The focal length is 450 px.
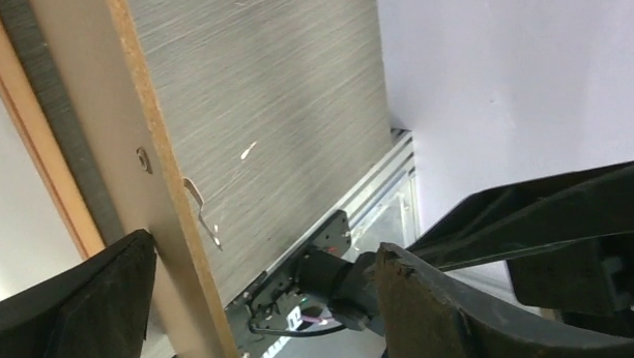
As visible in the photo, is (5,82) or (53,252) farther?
(53,252)

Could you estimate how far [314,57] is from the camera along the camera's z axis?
53.5 cm

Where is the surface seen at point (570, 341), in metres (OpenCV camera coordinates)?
(0.036, 0.023, 0.066)

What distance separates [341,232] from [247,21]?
0.33 meters

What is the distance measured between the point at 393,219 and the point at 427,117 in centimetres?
18.3

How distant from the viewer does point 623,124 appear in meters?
0.58

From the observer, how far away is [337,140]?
610 millimetres

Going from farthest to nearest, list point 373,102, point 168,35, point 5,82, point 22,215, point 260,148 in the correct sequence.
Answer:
point 373,102 > point 260,148 > point 168,35 > point 22,215 > point 5,82

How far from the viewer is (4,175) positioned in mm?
292

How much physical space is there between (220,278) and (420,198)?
468 mm

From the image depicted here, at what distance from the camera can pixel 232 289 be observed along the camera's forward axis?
50.4cm

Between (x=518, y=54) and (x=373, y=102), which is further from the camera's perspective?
(x=373, y=102)

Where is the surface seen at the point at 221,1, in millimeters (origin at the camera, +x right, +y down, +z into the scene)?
(-90, -165, 412)

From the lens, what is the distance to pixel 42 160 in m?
0.30

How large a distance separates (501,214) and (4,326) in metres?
0.19

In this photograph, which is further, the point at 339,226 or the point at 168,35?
the point at 339,226

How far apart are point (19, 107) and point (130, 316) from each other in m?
0.24

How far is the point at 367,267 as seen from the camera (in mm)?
525

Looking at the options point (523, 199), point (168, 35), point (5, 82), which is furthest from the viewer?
point (168, 35)

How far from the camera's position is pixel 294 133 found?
53.6 centimetres

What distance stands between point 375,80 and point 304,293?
1.037 feet

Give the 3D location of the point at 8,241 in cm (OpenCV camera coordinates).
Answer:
(-22.4, 4.5, 30.2)

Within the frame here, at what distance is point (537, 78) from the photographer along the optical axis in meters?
0.61
